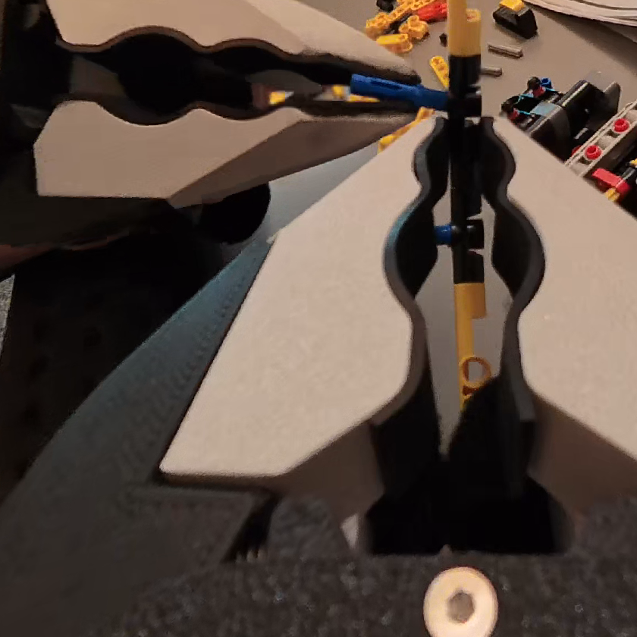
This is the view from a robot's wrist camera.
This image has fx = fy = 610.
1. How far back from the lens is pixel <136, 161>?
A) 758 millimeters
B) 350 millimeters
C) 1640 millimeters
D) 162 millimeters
D)
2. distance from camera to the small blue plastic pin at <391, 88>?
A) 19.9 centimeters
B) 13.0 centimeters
B)
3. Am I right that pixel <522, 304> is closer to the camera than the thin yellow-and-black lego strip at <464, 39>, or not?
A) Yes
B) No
A)
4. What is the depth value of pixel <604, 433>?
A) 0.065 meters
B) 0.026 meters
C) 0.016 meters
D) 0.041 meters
A)
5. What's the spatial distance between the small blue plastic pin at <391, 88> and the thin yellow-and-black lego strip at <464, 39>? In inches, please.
0.8 inches
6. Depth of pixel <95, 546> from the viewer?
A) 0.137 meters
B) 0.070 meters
B)
